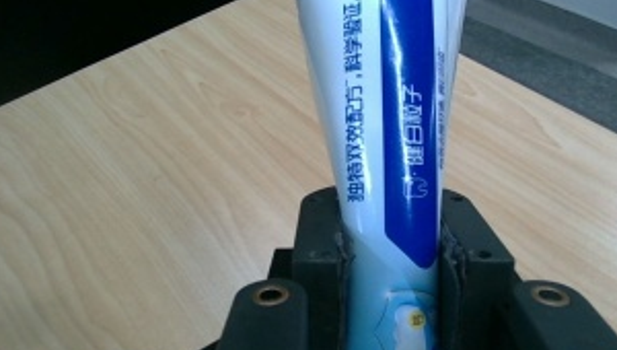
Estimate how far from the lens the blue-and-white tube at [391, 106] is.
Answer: Approximately 0.07 metres.
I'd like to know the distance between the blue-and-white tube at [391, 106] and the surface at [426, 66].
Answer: My estimate is 0.01 metres.
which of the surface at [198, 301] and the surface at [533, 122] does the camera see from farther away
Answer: The surface at [533, 122] is farther.
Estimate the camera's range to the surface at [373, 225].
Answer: 0.08 metres from the camera.
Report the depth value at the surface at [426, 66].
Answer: 0.07 metres, roughly.
